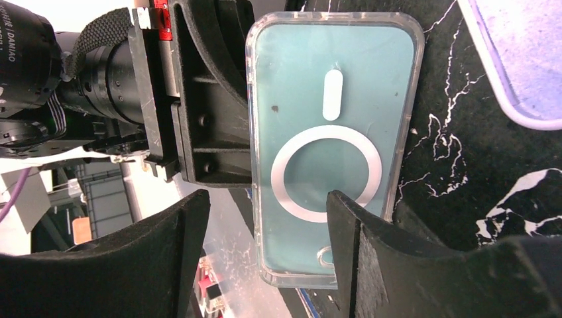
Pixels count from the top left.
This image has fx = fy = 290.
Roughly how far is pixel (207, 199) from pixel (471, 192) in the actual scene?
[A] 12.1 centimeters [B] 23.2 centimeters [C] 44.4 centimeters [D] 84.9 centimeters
[A]
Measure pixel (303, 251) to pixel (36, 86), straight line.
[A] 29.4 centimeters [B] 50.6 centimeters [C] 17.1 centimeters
[C]
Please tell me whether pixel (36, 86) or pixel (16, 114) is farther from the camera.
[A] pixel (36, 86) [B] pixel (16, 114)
[B]
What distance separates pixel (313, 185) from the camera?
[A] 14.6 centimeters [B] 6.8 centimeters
[A]
